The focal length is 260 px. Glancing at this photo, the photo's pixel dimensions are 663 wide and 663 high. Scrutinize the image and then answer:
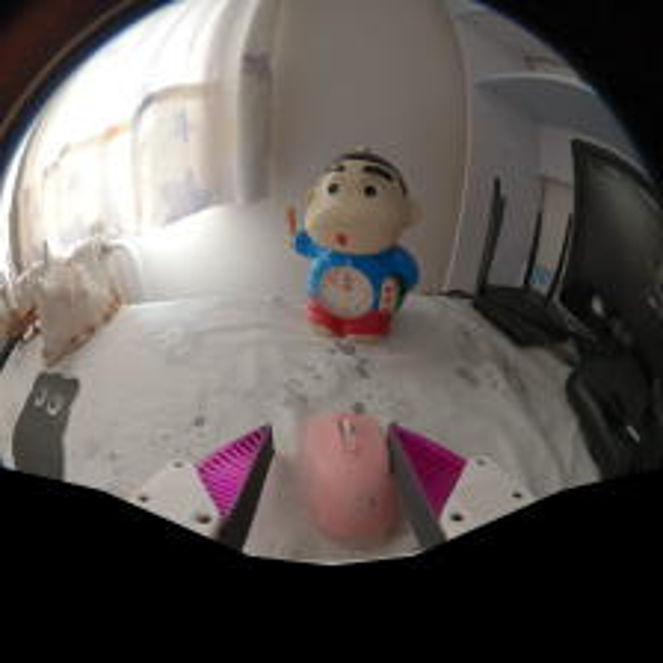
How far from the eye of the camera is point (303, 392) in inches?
9.83

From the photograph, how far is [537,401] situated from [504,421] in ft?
0.251

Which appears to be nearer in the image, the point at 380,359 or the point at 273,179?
the point at 380,359

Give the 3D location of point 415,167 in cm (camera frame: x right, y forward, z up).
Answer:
(19.8, 49.8, 38.4)

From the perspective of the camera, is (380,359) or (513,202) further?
(513,202)

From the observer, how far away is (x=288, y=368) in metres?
0.275

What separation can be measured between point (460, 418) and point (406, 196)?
24.1 centimetres

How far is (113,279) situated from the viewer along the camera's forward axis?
1.171 feet

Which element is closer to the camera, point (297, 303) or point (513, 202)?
point (297, 303)

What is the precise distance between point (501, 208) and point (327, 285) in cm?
33.4

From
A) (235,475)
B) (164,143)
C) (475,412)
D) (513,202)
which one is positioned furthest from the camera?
(513,202)

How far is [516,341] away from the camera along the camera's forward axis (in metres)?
0.330

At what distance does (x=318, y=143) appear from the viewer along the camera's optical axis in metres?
0.462

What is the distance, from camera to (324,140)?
459mm

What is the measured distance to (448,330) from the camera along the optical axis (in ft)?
1.161

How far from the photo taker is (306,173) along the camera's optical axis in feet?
1.643

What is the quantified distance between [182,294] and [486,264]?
2.358 ft

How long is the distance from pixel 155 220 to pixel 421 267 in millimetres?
642

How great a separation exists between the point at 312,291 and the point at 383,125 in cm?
46.4

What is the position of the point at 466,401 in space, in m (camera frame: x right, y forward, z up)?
(0.144, 0.245, -0.076)

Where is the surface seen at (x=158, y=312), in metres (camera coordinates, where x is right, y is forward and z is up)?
(-0.287, 0.358, 0.030)

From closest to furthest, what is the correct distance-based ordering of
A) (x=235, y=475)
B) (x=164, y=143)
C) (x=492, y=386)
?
(x=235, y=475), (x=492, y=386), (x=164, y=143)

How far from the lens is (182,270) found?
0.588 m
